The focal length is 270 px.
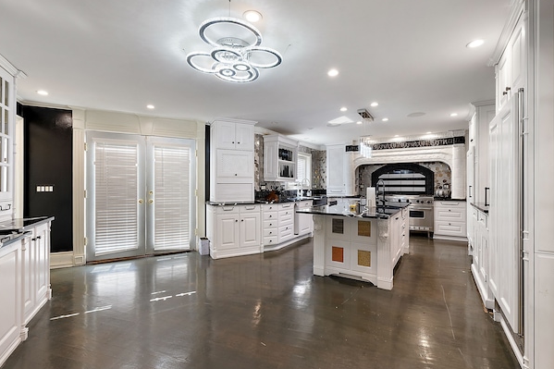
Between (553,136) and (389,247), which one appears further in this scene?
(389,247)

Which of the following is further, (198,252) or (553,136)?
(198,252)

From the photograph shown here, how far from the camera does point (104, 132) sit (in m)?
4.65

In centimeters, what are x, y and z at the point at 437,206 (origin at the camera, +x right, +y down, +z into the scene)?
(380, 52, 623)

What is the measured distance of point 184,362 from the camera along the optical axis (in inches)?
77.0

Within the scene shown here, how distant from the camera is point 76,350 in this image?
7.06 ft

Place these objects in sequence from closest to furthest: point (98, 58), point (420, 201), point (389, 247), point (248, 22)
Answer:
point (248, 22)
point (98, 58)
point (389, 247)
point (420, 201)

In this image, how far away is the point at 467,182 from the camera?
5783 mm

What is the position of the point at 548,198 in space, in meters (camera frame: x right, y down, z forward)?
(1.66, 0.08, 1.59)

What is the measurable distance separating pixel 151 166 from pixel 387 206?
13.8ft

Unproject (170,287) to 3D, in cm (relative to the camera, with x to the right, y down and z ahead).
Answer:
(-135, 131, 344)

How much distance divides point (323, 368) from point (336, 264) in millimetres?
1914

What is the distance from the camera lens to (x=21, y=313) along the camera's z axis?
7.63 feet

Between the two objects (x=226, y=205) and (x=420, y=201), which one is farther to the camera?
(x=420, y=201)

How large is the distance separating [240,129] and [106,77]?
251 centimetres

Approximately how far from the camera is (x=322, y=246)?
3.81m

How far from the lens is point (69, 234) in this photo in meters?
4.41

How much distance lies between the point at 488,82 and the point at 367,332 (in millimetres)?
3389

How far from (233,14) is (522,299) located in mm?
2894

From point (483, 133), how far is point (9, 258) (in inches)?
230

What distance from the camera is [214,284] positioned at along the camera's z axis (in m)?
3.53

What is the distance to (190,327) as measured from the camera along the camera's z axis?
2450 millimetres

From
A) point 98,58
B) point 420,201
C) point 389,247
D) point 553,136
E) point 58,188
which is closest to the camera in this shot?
point 553,136
